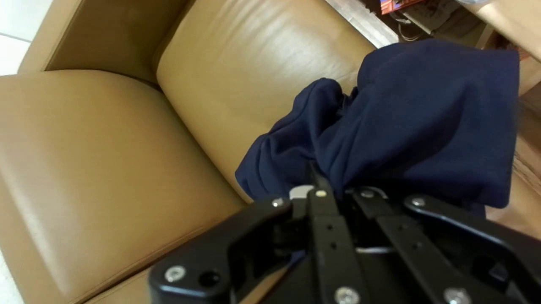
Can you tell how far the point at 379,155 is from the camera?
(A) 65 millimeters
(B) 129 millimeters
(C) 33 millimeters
B
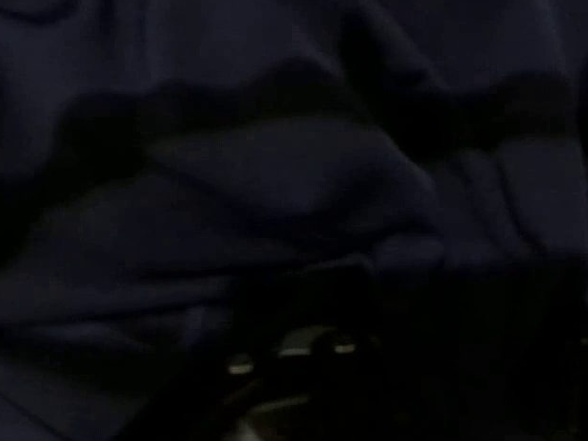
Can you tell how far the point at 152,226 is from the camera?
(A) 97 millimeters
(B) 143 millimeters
B
